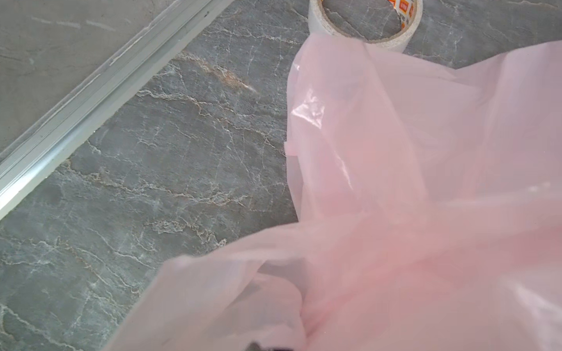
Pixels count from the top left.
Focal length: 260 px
what's the real distance the spot at pixel (64, 346) to the spot at pixel (234, 181)
Report lengths in inches. Leave out the unit.
5.5

is the spot at pixel (64, 346) behind the spot at pixel (5, 50) depth-wise
nope

What is the depth value of the spot at pixel (1, 218)? Report lengths in inches. Leave out the unit.
7.5

Between the spot at pixel (193, 53) and the spot at pixel (234, 181), what's closest to the camera?
spot at pixel (234, 181)

Not the pixel distance, the real one: how far is the spot at pixel (5, 50) from the spot at pixel (1, 218)? Report lengths in inches. Leave out the unit.
4.6

Please report the distance between the lens and the spot at pixel (112, 123). Report lengths in inches. Leave out the unit.
8.3

What's the camera depth reading for the spot at pixel (277, 4)? Report lengths in inches. Leave out the unit.
9.4

So how far is the spot at pixel (112, 123) from the spot at pixel (277, 4)? Report lengths in inches. Leave out the unit.
6.5

